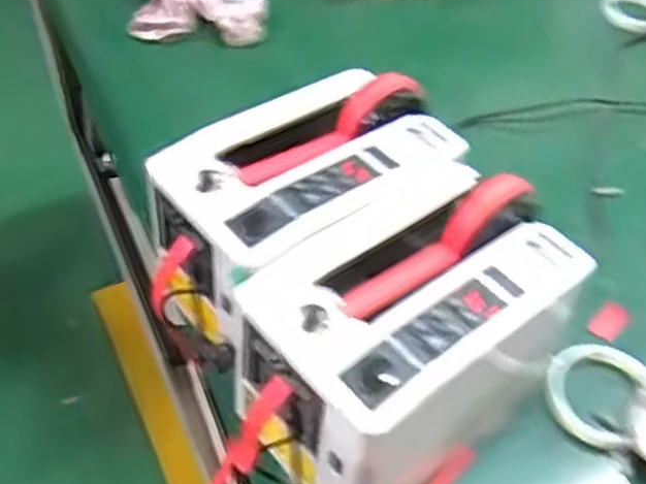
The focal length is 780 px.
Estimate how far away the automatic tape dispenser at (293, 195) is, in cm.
61.5
